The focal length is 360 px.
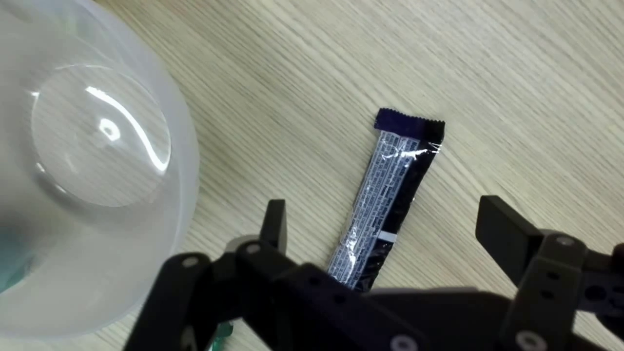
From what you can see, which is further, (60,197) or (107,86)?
(60,197)

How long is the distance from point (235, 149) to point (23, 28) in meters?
0.164

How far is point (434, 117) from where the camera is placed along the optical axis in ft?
0.787

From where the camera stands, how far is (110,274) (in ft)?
0.858

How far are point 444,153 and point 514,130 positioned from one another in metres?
0.047

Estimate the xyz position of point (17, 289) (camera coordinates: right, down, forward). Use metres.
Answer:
(-0.207, 0.082, 0.247)

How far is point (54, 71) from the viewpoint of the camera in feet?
0.819

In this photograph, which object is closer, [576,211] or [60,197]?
[576,211]

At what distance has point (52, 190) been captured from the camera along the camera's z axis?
0.275 meters

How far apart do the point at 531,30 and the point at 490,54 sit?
0.027 meters

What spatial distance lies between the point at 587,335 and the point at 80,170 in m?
0.410

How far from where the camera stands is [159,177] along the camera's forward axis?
0.266 metres

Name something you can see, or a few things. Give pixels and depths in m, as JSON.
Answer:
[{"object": "bar", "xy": [385, 194], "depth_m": 0.237}]

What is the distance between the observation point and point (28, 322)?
0.236 m

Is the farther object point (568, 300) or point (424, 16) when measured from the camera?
point (424, 16)

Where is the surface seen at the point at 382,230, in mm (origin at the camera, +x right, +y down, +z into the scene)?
(46, 40, 244)

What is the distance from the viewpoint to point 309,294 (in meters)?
0.084

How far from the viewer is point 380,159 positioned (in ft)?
0.763
